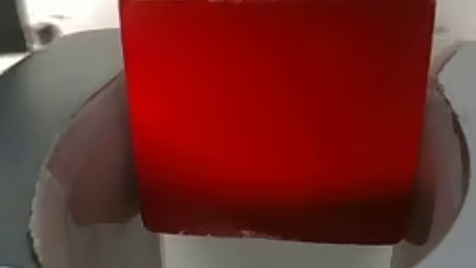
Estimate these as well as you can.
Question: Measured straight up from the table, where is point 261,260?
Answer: 0.0 inches

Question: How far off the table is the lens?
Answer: 7.9 inches

